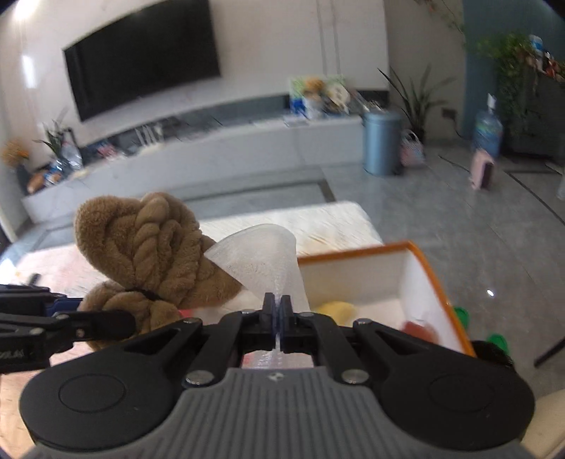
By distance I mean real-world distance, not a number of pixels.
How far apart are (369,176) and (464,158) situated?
3.204ft

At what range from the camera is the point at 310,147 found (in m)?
1.673

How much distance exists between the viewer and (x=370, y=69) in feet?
5.048

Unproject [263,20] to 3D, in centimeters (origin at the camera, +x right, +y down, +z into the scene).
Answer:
(-10.4, -146.9, 131.5)

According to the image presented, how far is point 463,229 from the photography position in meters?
1.095

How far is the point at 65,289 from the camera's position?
506 millimetres

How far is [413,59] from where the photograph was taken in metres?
1.450

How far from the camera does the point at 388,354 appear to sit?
0.063 m

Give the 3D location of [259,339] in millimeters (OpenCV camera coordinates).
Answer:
(-7, 36, 90)

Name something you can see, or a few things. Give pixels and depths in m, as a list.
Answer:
- thin translucent white plastic bag [261,258]: 0.155 m
- TV bench [212,159]: 1.708 m
- orange-rimmed white box [424,279]: 0.305 m
- grey bin [381,141]: 1.440 m

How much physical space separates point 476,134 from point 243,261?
2426 mm

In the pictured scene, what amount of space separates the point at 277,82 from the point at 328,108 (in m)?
0.405

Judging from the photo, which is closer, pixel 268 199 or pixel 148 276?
pixel 148 276

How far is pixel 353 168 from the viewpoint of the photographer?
1693 millimetres

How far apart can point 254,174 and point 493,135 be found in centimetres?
197.6

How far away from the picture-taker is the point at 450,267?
0.940 meters

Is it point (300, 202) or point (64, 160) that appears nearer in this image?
point (300, 202)

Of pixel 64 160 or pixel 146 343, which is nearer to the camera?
pixel 146 343
